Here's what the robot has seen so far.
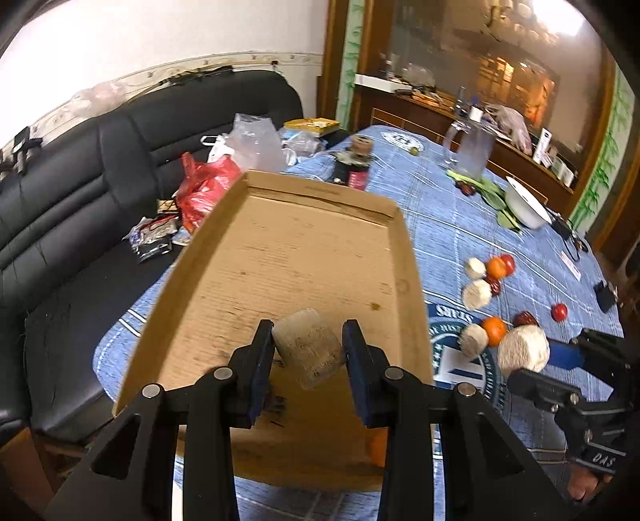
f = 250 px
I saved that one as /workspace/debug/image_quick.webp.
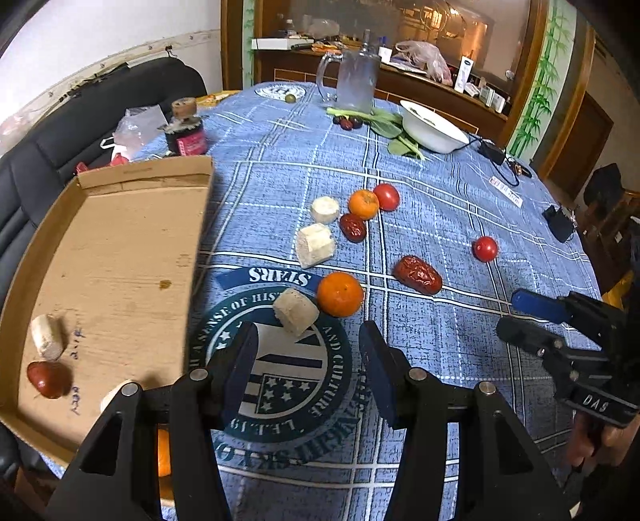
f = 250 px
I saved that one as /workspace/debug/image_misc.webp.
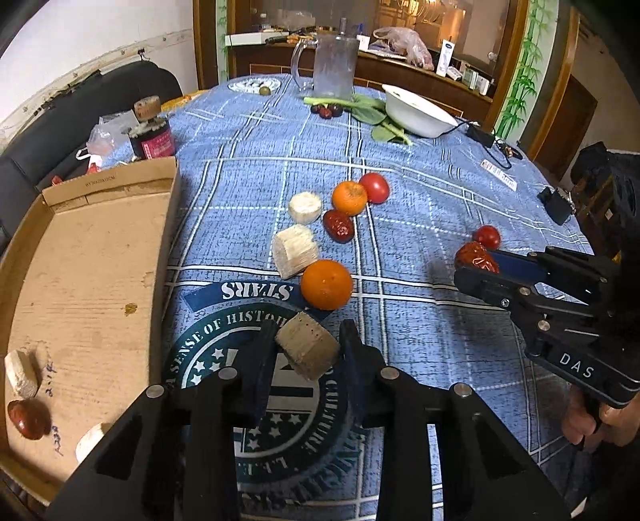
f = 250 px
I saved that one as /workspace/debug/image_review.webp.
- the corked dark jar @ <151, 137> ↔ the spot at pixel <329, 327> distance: 29 cm
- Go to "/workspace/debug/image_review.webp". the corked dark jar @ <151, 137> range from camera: 23 cm
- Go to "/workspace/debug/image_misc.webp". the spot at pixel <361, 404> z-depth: 14 cm
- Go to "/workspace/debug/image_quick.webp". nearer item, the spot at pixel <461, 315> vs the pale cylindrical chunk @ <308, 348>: the pale cylindrical chunk @ <308, 348>
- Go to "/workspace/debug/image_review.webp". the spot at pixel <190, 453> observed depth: 4 cm
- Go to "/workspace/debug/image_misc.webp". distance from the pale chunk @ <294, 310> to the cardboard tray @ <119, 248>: 18 cm
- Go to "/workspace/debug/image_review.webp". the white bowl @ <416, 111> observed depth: 31 cm
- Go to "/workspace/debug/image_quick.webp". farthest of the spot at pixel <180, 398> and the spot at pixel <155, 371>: the spot at pixel <155, 371>
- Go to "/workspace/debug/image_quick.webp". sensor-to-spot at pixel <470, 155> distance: 43 cm
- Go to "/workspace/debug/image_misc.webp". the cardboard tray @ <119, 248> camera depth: 19 cm
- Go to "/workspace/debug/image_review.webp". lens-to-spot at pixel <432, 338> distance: 16 cm
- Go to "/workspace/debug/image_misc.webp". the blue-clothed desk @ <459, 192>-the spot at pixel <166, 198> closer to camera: the spot at pixel <166, 198>
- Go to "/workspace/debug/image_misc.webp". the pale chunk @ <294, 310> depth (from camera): 16 cm
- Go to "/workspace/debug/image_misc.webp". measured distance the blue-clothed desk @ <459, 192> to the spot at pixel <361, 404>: 32 cm
